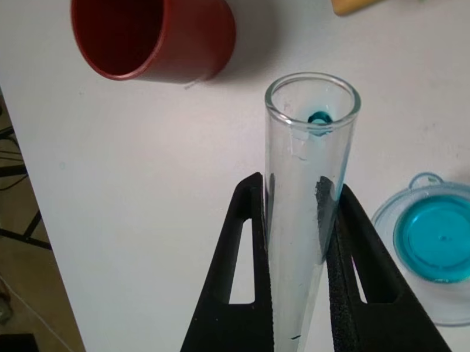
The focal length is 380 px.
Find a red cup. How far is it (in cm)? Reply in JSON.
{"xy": [159, 50], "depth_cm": 22.6}
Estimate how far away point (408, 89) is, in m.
0.253
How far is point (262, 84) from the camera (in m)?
0.299
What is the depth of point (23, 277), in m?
1.991
